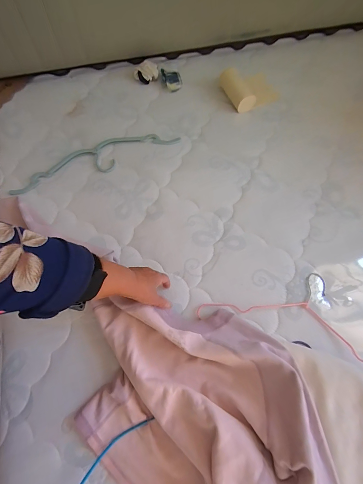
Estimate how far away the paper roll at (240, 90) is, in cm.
71.1
